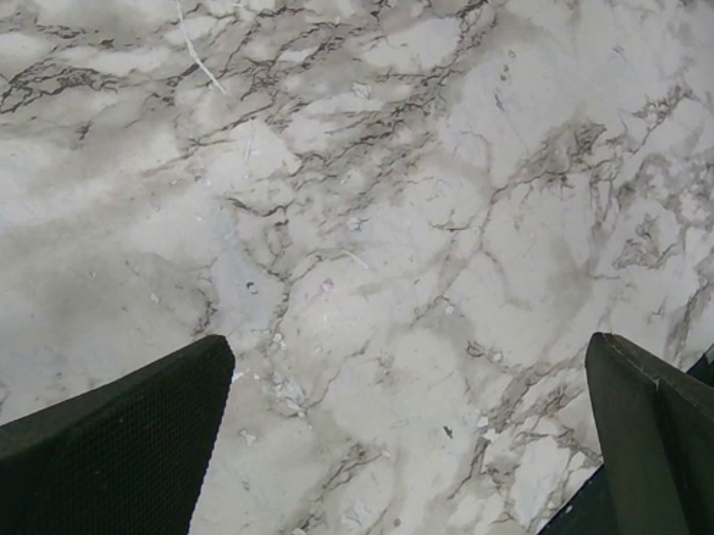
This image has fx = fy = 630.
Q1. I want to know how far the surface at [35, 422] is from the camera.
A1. The estimated depth of the surface at [35, 422] from the camera is 3.8 in.

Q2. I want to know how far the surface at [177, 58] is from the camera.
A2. The estimated depth of the surface at [177, 58] from the camera is 10.5 in.

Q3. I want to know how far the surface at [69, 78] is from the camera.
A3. The estimated depth of the surface at [69, 78] from the camera is 9.7 in.

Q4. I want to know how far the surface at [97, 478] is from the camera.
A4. The estimated depth of the surface at [97, 478] from the camera is 3.7 in.

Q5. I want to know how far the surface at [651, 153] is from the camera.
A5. The estimated depth of the surface at [651, 153] from the camera is 18.2 in.

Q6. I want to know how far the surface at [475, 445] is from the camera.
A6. The estimated depth of the surface at [475, 445] from the camera is 13.5 in.

